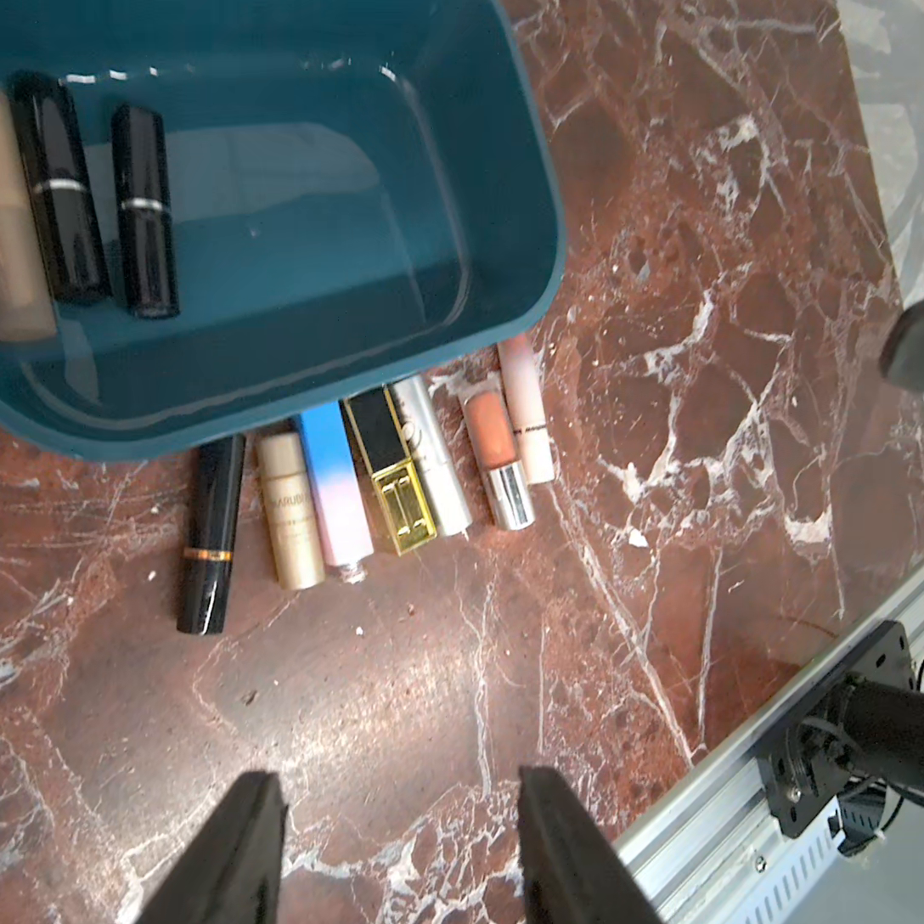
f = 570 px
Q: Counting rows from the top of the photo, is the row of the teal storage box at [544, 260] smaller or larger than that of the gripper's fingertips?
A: Smaller.
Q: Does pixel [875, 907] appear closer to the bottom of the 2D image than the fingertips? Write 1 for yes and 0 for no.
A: 1.
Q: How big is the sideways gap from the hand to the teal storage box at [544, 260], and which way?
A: Right: 2.7 inches.
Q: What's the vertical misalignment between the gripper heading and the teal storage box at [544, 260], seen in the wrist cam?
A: Up: 2.0 inches.
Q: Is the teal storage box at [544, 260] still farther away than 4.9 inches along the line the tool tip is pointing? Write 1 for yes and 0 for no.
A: 1
